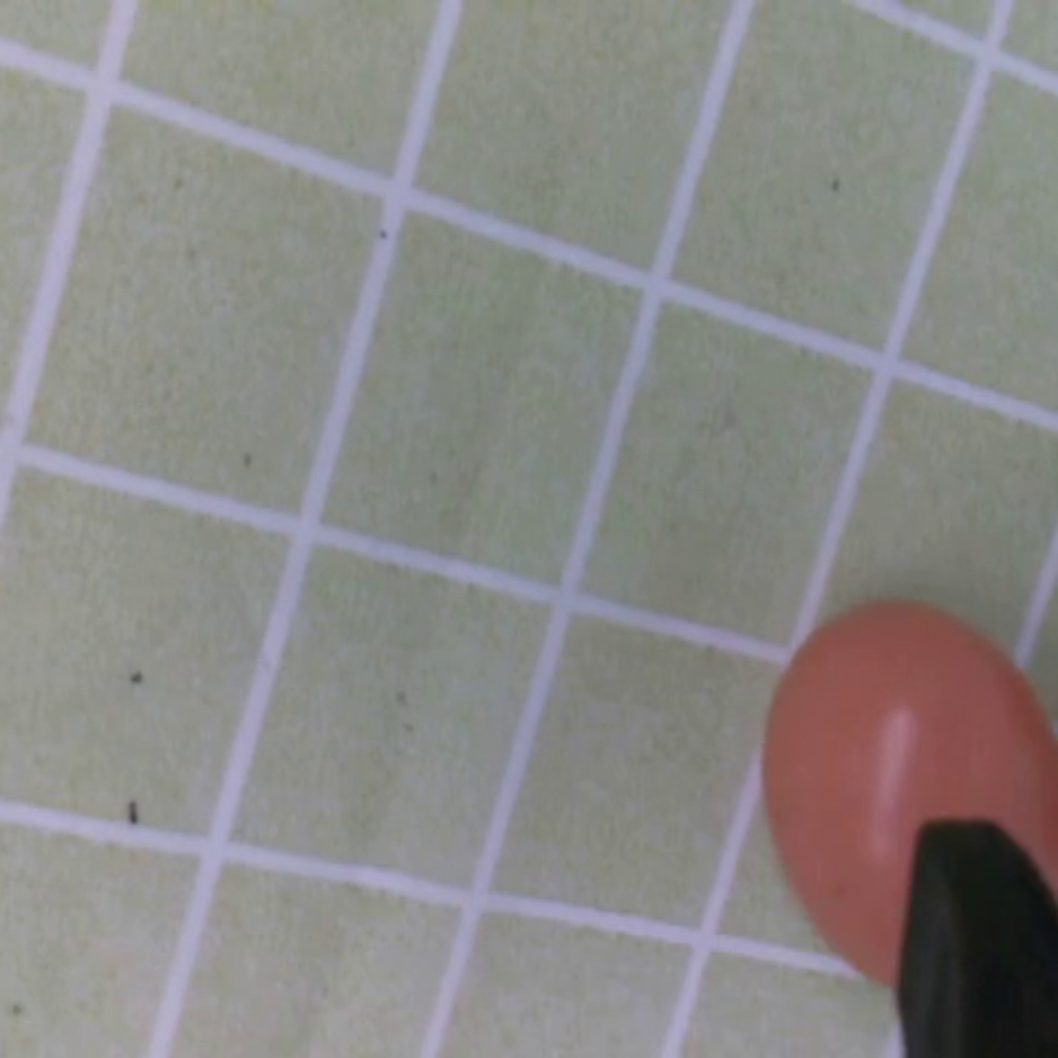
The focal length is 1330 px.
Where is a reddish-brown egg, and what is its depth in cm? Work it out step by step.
Position in the image: (904, 726)
Edge pixels: (776, 847), (1040, 705)
Size in the image = sqrt((1040 - 776)^2 + (847 - 705)^2) = 300 px
Real size: about 4.5 cm
Distance from the camera = focal length * real size / size in the image = 1330 * 4.5 / 300 = 19.9 cm
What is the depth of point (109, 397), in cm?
18.1
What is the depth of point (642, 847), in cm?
21.6
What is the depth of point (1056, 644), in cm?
23.1
